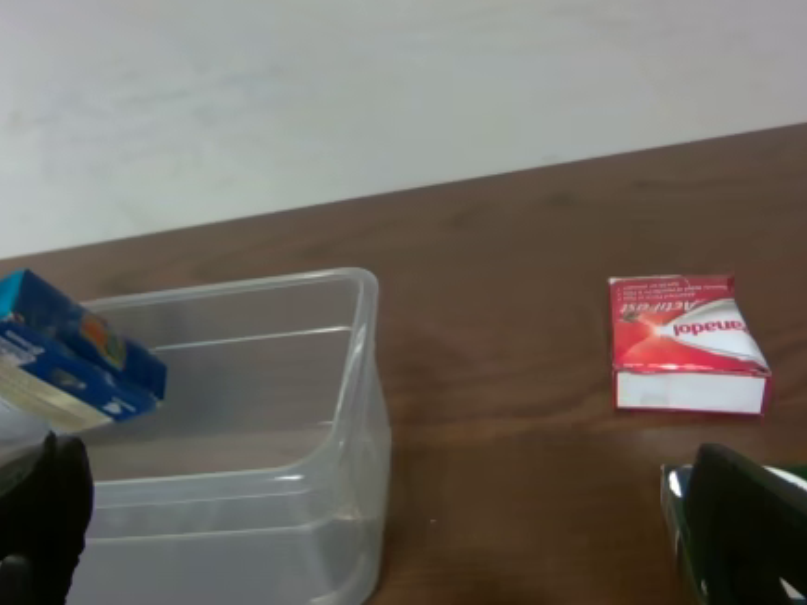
(1) Suppose another picture is butted against this photo's right edge. Is the container at pixel (271, 502) nearer that shared border than the opposite edge?
Solution: No.
(2) If something struck the red-and-white box at pixel (687, 360) on its left as seen in the photo, would the red-and-white box at pixel (687, 360) move toward the middle or the edge of the frame?
Solution: The edge.
